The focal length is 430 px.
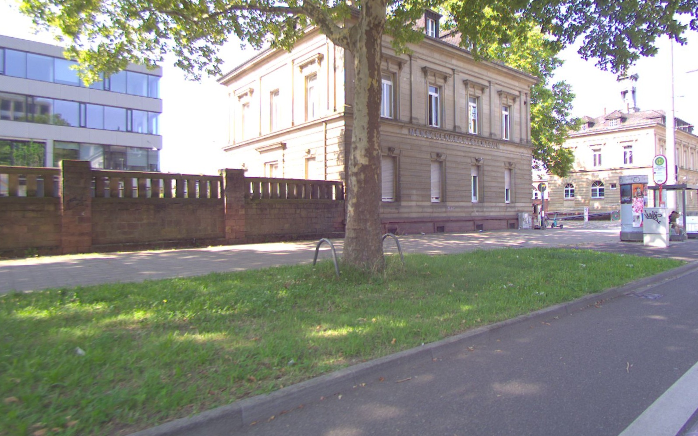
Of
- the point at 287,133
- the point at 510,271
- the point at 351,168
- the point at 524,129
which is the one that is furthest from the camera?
the point at 524,129

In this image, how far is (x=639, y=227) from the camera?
18029 millimetres

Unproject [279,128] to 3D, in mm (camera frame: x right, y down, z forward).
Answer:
(-3687, -4553, 23058)

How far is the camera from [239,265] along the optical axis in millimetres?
10204

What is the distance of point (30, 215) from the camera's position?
39.6 feet

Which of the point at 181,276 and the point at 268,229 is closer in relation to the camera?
the point at 181,276

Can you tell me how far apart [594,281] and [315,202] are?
11626 mm

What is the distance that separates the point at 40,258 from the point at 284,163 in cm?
1260

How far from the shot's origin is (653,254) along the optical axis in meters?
12.6

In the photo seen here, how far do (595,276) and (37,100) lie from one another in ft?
163

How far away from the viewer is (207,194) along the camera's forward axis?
49.7 feet

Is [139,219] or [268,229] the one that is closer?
[139,219]

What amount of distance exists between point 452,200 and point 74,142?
37.4 metres

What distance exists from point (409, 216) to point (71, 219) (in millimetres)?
13686

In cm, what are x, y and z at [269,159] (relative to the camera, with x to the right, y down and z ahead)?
(-432, -310, 2388)

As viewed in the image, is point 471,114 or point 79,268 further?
point 471,114

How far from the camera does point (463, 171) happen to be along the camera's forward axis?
932 inches

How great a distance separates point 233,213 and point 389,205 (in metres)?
7.61

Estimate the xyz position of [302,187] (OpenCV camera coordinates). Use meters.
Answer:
(-1.83, -1.19, 17.52)

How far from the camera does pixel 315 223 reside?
58.3ft

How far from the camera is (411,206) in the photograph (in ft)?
69.4

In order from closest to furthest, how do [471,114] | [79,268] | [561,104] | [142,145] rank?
1. [79,268]
2. [471,114]
3. [561,104]
4. [142,145]

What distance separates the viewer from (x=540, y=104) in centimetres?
3167
